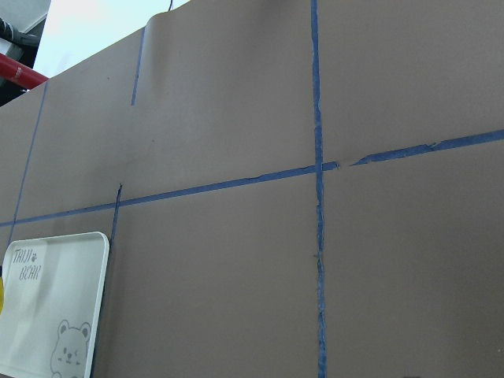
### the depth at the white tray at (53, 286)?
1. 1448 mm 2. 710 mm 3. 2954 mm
2

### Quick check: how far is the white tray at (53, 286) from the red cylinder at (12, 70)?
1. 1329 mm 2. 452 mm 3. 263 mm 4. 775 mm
4

